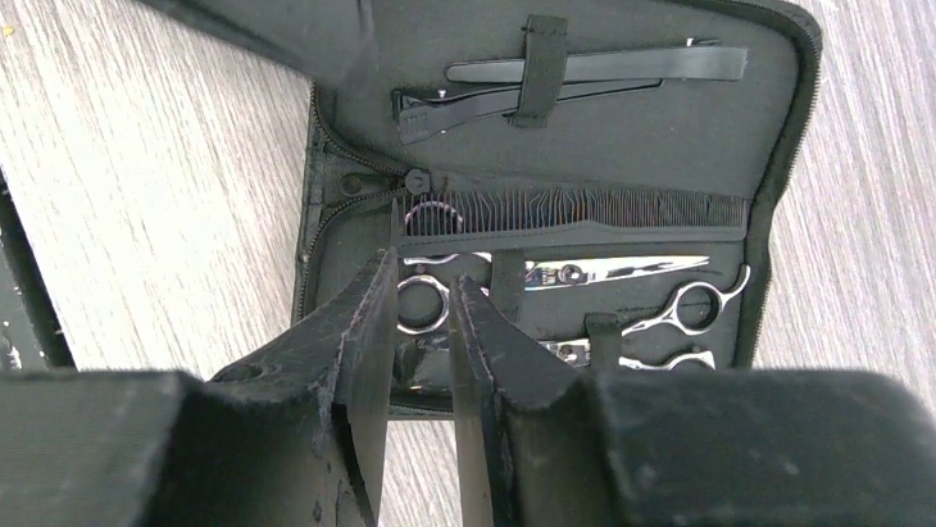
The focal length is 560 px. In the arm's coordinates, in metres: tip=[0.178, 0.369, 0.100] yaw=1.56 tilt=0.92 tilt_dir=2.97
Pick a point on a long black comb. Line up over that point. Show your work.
Long black comb: pixel (596, 213)
Going straight down, the gripper lands at: (375, 264)
Error right in the picture ≈ 0.102 m
Error up in the picture ≈ 0.023 m
Picture right, in the arm's axes = (cos(yaw), sin(yaw)) = (cos(1.56), sin(1.56)) = (0.011, 1.000)
Picture up, in the arm's axes = (-sin(yaw), cos(yaw)) = (-1.000, 0.011)
Move = error right * picture right + error up * picture up = 0.102 * (0.011, 1.000) + 0.023 * (-1.000, 0.011) = (-0.022, 0.102) m
Target = tip + move = (0.178, 0.369) + (-0.022, 0.102) = (0.156, 0.471) m
Length of the move = sqrt((-0.022)^2 + 0.102^2) = 0.104 m
Already lined up (within 0.02 m)? 0.104 >= 0.02, so no
